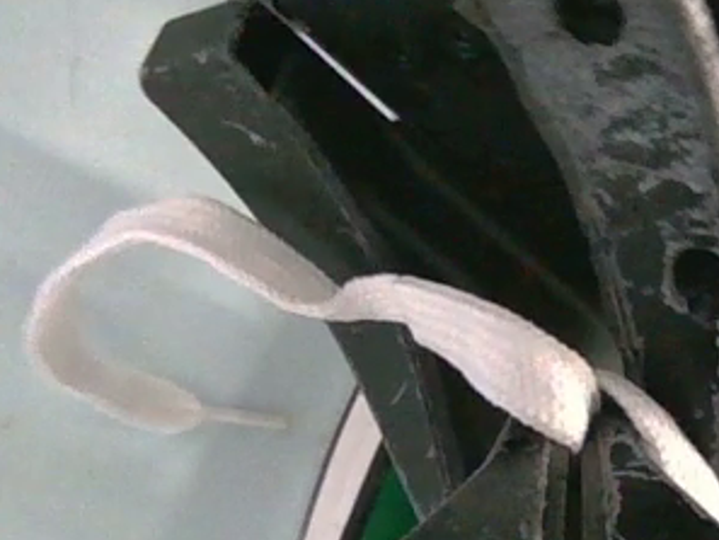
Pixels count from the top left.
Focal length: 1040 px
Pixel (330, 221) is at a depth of 14.5 centimetres.
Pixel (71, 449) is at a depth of 21.6 centimetres.
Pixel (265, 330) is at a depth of 23.6 centimetres.
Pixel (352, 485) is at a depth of 23.2 centimetres.
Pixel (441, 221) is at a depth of 14.6 centimetres.
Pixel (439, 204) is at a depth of 14.6 centimetres.
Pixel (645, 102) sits 10.4 centimetres from the camera.
